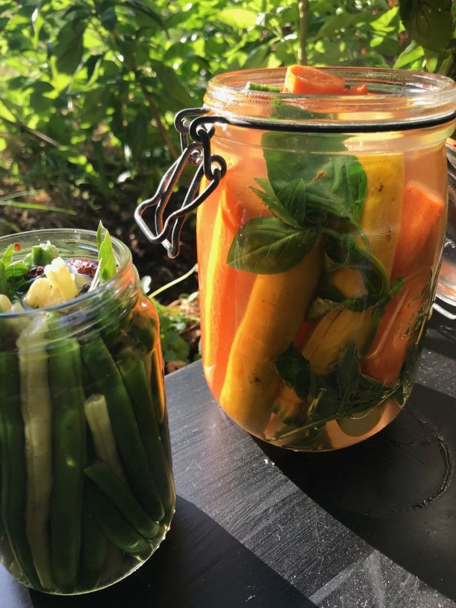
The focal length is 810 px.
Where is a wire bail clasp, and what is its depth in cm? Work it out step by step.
Position in the image: (173, 174)
Endpoints: (155, 244), (205, 109)
Size in pixels = √((205 − 155)² + (244 − 109)²) = 144 px
Actual size ≈ 6.1 cm
Depth = focal length × actual size ÷ size in pixels = 810 × 6.1 ÷ 144 = 34.3 cm
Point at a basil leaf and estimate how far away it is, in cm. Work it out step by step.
Position in the image: (318, 179)
Endpoints: (264, 154), (363, 200)
Size in pixels = √((363 − 264)² + (200 − 154)²) = 109 px
Actual size ≈ 4.3 cm
Depth = focal length × actual size ÷ size in pixels = 810 × 4.3 ÷ 109 = 32.0 cm
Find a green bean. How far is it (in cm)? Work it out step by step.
Position in the image: (36, 441)
Endpoints: (34, 319), (44, 587)
Size in pixels = √((44 − 34)² + (587 − 319)²) = 268 px
Actual size ≈ 9.6 cm
Depth = focal length × actual size ÷ size in pixels = 810 × 9.6 ÷ 268 = 29.0 cm
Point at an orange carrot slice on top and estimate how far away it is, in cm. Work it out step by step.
Position in the image: (312, 81)
Endpoints: (285, 78), (345, 85)
Size in pixels = √((345 − 285)² + (85 − 78)²) = 60 px
Actual size ≈ 2.6 cm
Depth = focal length × actual size ÷ size in pixels = 810 × 2.6 ÷ 60 = 35.1 cm
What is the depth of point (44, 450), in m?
0.29
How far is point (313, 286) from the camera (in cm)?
33.1
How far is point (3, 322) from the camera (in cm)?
28.0
